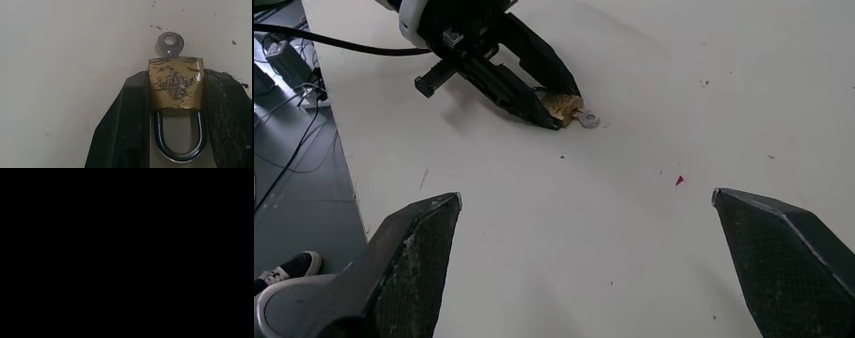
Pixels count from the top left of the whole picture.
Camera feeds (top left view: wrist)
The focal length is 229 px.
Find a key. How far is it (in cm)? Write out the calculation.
Position in the image: (169, 43)
Edges: (156, 44), (183, 44)
Size in pixels = 183 - 156 = 27 px
Physical size ≈ 1.3 cm
Distance from the camera = focal length · physical size / size in pixels = 229 · 1.3 / 27 = 11.0 cm
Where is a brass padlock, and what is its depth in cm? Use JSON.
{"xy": [176, 81], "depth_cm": 9.2}
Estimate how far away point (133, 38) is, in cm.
11.6
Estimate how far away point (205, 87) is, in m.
0.091
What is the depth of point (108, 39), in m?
0.115
